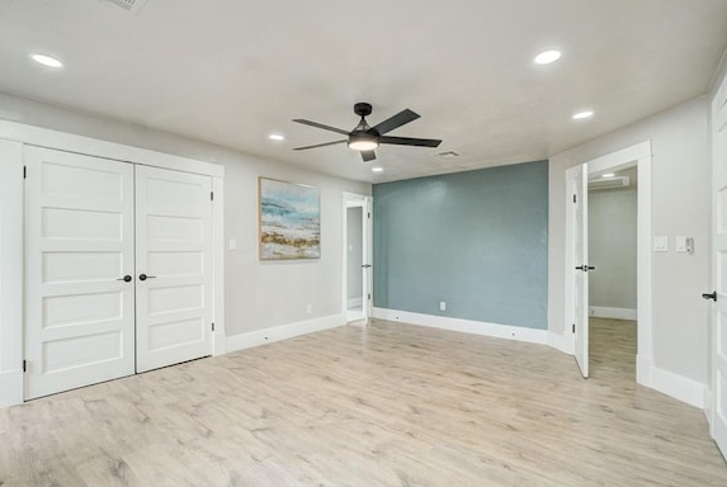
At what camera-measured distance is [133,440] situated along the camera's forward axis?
7.84 feet

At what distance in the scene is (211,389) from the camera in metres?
3.29

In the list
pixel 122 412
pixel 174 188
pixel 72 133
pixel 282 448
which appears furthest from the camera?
pixel 174 188

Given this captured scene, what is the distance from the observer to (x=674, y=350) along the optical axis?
3.16 m

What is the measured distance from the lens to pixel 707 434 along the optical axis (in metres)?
2.48

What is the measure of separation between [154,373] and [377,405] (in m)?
2.41

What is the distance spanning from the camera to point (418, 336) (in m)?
5.34

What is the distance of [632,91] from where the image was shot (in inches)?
114

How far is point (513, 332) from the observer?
5211mm

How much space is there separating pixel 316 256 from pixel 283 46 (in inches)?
148

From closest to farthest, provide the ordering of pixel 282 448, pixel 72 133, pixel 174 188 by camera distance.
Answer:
pixel 282 448, pixel 72 133, pixel 174 188

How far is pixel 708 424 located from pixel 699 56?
2527 mm

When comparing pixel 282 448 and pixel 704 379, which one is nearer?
pixel 282 448

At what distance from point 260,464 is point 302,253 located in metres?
3.59

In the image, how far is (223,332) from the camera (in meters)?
4.43

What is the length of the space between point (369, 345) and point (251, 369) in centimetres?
162

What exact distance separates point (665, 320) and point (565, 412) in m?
1.34

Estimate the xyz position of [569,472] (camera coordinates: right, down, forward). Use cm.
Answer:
(117, 131, 204)

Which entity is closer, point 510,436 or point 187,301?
point 510,436

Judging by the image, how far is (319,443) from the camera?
236 cm

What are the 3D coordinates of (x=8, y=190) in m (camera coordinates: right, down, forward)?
(-2.88, -0.42, 2.94)

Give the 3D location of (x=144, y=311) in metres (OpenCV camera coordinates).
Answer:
(-2.29, 0.71, 3.75)

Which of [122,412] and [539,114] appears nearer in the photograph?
[122,412]
